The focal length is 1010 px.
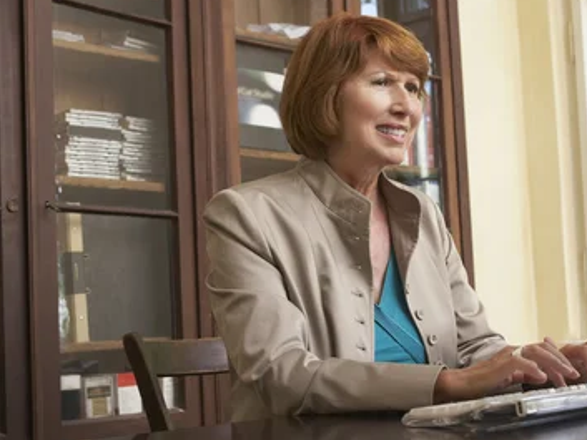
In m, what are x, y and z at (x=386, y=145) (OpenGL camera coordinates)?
(0.16, 0.13, -1.74)

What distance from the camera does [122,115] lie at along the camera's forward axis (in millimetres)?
2473

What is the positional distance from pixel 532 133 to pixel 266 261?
2681 mm

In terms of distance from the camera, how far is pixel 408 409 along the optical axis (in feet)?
3.96

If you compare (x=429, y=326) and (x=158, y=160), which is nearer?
(x=429, y=326)

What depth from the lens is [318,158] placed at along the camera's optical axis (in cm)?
179

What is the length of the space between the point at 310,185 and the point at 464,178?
1612 millimetres

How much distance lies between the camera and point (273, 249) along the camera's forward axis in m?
1.52

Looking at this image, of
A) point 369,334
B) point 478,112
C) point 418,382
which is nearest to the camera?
point 418,382

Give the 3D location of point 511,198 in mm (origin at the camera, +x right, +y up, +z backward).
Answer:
(846, 84, -3895)

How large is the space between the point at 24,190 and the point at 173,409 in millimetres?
630

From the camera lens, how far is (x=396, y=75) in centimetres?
177

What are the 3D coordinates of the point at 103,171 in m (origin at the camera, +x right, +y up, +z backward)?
(-0.44, 0.11, -2.40)

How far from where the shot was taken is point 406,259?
167 cm

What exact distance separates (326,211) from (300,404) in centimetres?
41

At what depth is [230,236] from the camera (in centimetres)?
153

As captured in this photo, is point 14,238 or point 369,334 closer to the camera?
point 369,334

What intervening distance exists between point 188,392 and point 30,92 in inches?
31.2

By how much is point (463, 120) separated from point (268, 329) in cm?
200

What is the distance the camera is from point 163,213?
2.45 m

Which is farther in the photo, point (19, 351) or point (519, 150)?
point (519, 150)

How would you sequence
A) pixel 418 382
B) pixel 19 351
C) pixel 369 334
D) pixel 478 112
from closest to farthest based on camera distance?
1. pixel 418 382
2. pixel 369 334
3. pixel 19 351
4. pixel 478 112

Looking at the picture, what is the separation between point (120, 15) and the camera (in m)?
2.46
